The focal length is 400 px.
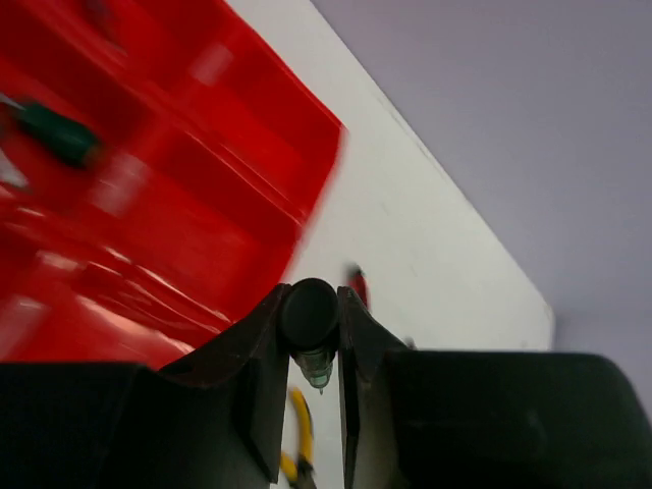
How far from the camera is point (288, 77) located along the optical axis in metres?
0.376

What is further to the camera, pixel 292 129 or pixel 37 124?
pixel 292 129

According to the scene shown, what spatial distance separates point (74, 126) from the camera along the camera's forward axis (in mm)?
292

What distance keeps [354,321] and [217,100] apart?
365 millimetres

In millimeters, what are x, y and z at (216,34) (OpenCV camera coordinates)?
(-100, -193, 353)

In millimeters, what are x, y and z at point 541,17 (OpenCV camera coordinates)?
(240, -262, 444)

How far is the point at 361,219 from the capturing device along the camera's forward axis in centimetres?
53.5

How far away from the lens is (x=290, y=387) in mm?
428

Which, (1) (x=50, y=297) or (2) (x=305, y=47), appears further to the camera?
(2) (x=305, y=47)

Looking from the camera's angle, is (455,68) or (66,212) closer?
(66,212)

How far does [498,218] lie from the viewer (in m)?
0.747

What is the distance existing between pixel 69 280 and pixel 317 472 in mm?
335

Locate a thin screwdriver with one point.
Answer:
(310, 314)

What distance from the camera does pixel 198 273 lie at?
1.233 feet

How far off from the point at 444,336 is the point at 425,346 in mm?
55

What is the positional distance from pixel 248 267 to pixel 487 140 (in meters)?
0.425

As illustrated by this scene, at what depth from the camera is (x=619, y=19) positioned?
421mm

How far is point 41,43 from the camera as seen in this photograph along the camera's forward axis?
268 mm
